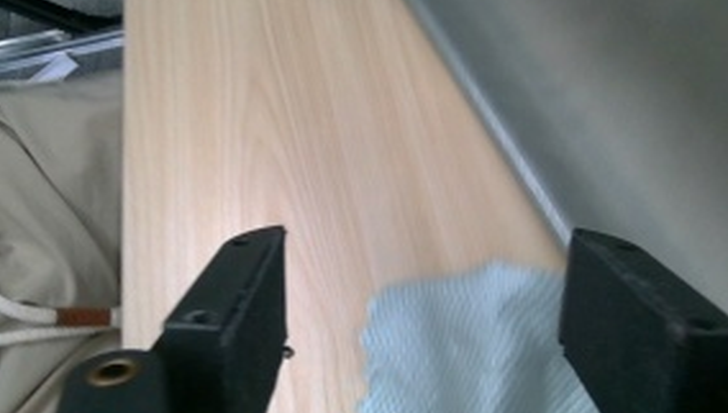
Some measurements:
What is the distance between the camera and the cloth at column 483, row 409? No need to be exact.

about 17 centimeters

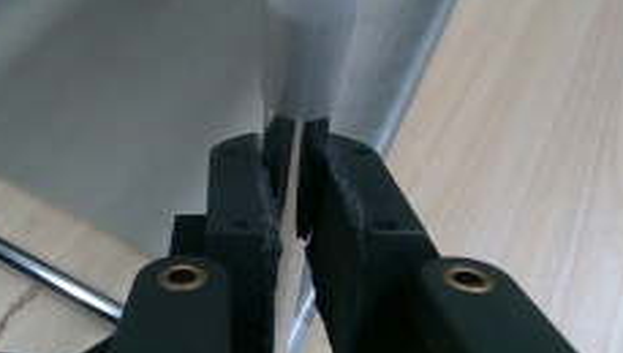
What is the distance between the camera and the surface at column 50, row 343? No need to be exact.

about 22 centimeters

